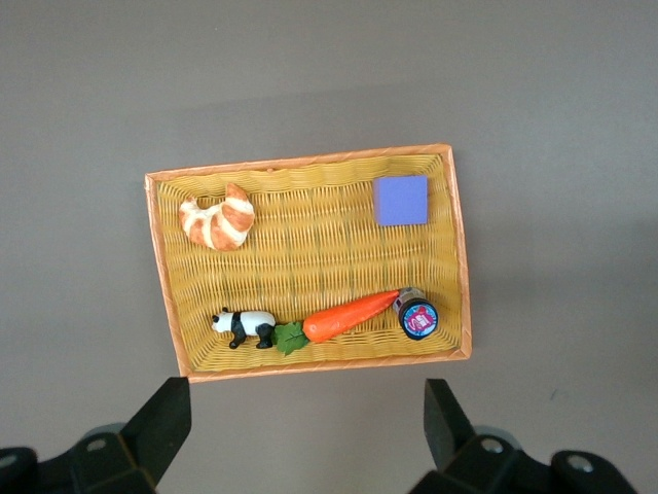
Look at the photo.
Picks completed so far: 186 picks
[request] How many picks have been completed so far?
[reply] 186 picks
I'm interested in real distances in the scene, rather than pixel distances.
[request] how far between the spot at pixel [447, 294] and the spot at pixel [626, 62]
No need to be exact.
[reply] approx. 0.40 meters
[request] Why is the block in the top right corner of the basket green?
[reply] The block isn't green; it is purple-blue.
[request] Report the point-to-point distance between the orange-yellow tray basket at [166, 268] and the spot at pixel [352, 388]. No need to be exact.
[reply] approx. 0.32 meters
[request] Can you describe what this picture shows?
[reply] A robot gripper's two black fingers are at the bottom edge, below a yellow woven basket holding a toy croissant, a purple-blue block, a toy panda, a toy carrot and a small dark-sided jar.
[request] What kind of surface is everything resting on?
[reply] A plain grey surface
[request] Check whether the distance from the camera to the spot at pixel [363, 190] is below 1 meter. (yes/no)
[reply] yes
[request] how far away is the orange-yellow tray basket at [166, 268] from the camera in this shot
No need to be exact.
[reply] approx. 0.52 meters
